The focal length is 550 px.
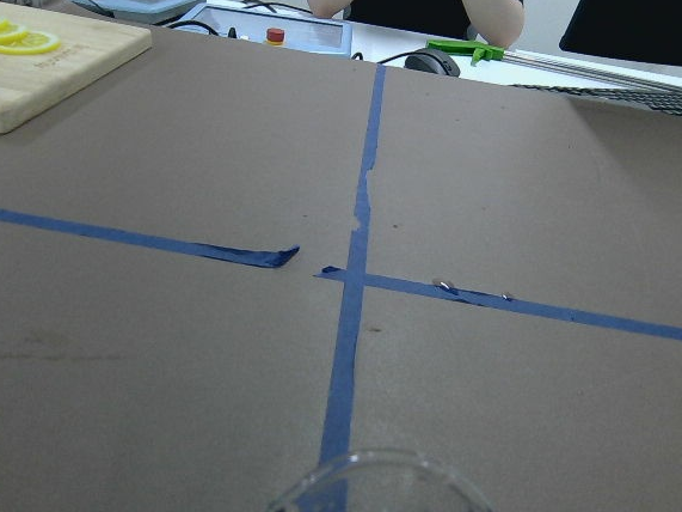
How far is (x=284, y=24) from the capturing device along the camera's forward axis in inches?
39.43

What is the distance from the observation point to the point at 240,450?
0.20 metres

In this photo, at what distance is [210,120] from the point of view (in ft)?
1.39

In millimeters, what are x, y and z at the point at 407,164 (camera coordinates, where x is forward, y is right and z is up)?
(412, 50, 68)

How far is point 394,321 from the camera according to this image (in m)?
0.27

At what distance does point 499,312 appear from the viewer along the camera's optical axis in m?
0.28

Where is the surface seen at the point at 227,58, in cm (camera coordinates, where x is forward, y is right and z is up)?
(55.3, -11.5, 20.1)

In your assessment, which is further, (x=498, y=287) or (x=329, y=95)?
(x=329, y=95)

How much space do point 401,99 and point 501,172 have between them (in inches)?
5.89

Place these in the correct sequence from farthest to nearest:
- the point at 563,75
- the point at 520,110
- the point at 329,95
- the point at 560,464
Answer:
the point at 563,75, the point at 520,110, the point at 329,95, the point at 560,464

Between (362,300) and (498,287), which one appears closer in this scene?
(362,300)

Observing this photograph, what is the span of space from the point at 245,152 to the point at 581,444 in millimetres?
275

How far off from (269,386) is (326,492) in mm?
49

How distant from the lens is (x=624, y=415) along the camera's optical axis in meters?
0.24

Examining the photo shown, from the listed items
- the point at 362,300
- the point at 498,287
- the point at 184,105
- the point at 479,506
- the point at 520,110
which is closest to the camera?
the point at 479,506

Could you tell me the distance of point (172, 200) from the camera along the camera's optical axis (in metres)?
0.32

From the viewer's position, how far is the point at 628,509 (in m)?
0.20

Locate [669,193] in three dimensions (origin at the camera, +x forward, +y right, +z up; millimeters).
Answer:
(441, 260, 50)

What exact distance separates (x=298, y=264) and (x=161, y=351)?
0.289ft

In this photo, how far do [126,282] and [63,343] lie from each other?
4.4 cm

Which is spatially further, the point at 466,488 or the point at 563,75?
the point at 563,75

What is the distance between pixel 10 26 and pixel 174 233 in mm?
307

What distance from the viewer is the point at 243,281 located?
27.1 centimetres
